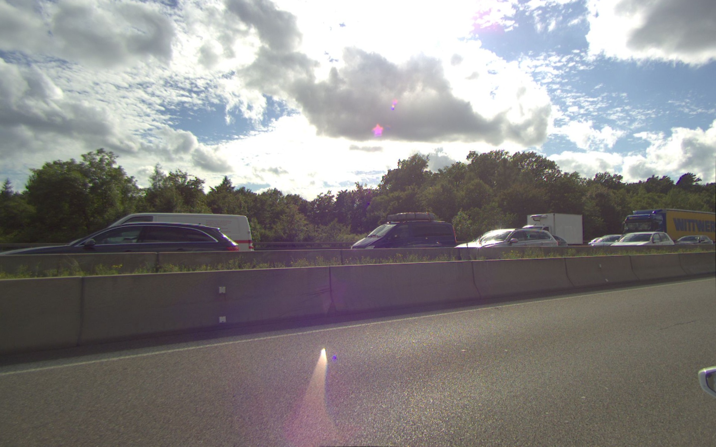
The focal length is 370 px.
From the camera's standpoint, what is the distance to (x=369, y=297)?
6.72 meters

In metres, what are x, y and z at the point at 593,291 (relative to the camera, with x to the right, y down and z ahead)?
(5.54, 1.51, 8.76)

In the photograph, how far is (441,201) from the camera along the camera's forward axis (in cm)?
6613

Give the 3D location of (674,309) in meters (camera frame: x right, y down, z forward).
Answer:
(6.00, 1.53, 7.02)

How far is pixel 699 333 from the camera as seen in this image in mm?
5406

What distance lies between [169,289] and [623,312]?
7712 mm

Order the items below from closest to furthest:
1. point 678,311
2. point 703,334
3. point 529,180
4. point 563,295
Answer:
point 703,334
point 678,311
point 563,295
point 529,180

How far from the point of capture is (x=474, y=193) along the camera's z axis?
219 feet

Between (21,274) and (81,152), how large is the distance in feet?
102

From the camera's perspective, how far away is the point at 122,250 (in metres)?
7.18

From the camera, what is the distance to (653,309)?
6981mm

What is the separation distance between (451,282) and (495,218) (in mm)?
46933

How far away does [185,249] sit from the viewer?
7.79m

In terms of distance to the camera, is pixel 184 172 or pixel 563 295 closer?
pixel 563 295

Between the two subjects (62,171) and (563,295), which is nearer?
(563,295)

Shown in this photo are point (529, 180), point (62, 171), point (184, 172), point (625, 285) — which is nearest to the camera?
point (625, 285)

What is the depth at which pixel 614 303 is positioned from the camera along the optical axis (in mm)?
7536

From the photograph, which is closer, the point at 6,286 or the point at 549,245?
the point at 6,286

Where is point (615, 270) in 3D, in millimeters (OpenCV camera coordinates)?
(7791, 1309, 11223)

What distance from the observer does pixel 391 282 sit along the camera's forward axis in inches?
279

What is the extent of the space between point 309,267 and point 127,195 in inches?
1208

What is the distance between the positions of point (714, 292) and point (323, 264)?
9.72 m

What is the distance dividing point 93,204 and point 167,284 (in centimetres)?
3550
